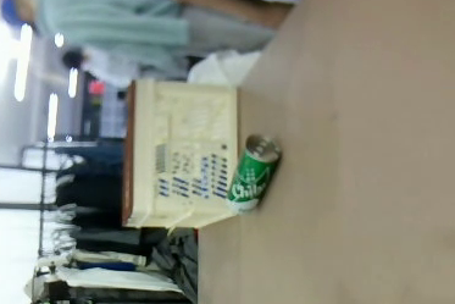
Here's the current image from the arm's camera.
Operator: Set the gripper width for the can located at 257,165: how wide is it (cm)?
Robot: roughly 5.1 centimetres
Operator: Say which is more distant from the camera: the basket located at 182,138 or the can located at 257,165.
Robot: Probably the basket.
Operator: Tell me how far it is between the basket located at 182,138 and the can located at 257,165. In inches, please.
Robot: Approximately 9.0 inches.
